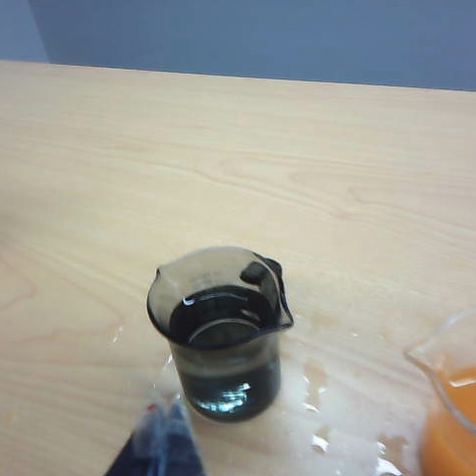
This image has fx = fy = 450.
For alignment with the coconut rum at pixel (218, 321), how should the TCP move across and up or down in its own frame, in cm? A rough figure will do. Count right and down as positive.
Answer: [1, 7]
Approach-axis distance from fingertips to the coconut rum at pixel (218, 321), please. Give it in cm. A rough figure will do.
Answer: 10
